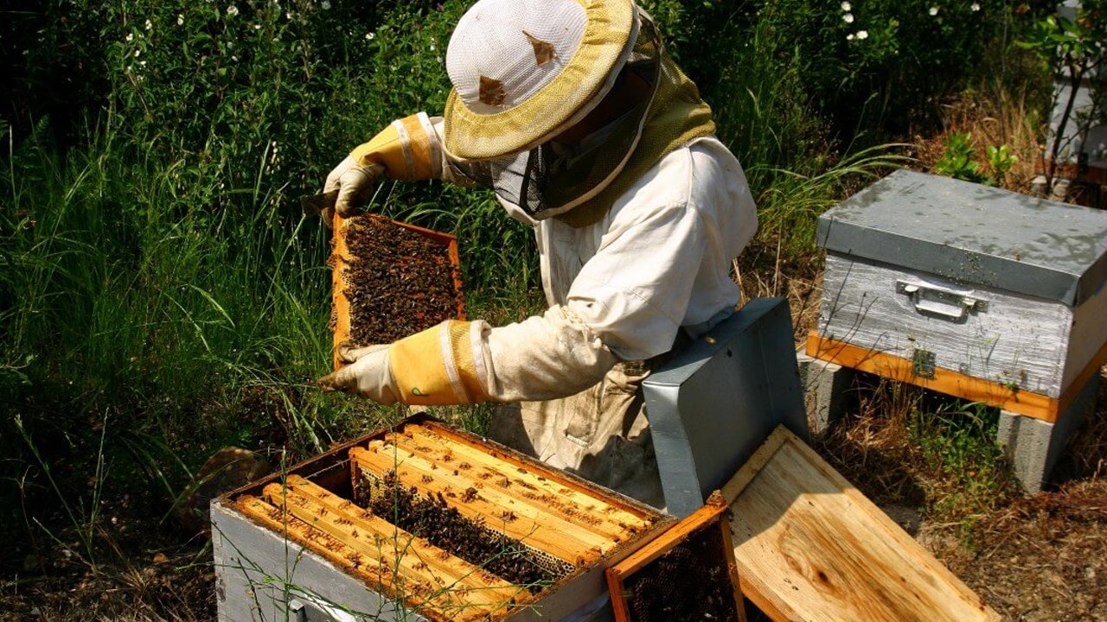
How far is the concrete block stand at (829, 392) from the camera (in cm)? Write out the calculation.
Edges: (804, 350), (818, 436)
Actual span: about 33.5 cm
Span in the image = sqrt((818 - 804)^2 + (436 - 350)^2) = 87 px
Focal length: about 1100 px
Distance from the camera = focal length * actual span / span in the image = 1100 * 33.5 / 87 = 423.6 cm
